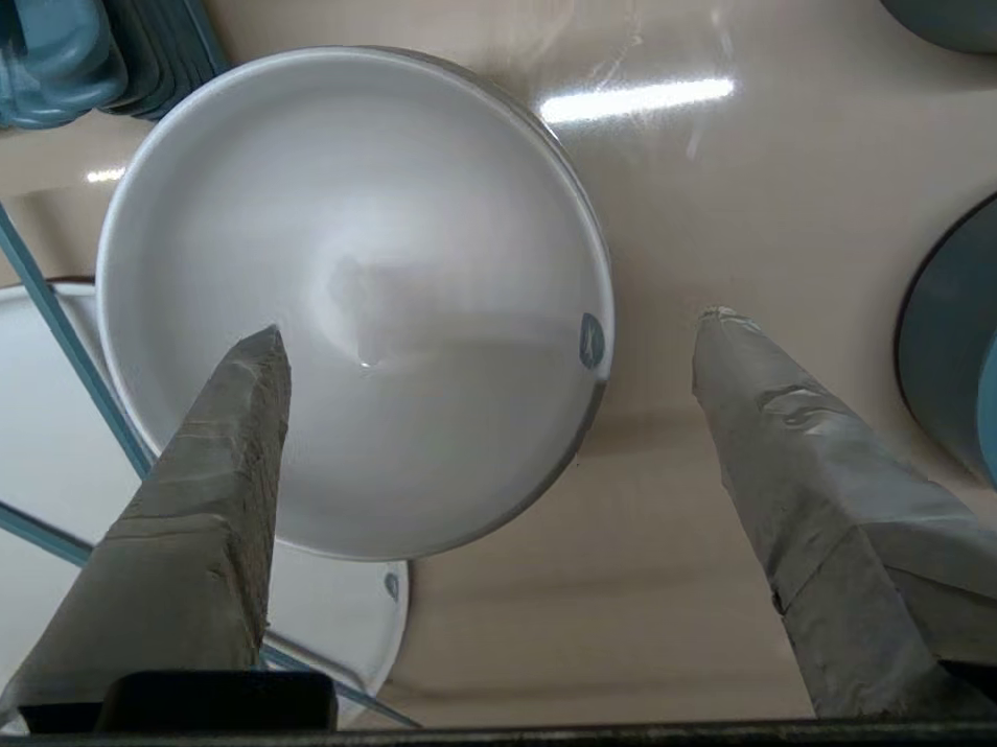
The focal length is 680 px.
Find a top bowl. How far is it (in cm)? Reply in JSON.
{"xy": [360, 256], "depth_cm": 18.6}
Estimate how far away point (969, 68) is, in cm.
23.4
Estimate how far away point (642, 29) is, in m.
0.228
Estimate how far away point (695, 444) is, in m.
0.282
